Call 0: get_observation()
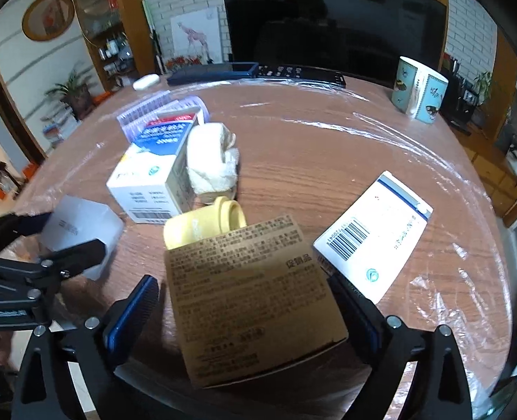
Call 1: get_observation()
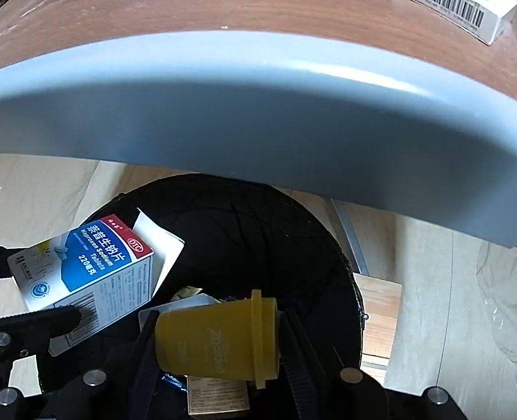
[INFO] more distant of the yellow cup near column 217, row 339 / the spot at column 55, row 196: The spot at column 55, row 196
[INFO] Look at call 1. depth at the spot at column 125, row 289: 152mm
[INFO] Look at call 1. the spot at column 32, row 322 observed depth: 98mm
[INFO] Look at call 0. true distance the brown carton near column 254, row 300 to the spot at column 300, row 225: 79mm
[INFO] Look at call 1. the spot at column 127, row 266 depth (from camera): 145mm
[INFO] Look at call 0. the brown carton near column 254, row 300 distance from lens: 71mm
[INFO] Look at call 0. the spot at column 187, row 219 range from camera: 115mm
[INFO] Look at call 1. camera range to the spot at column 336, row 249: 191mm
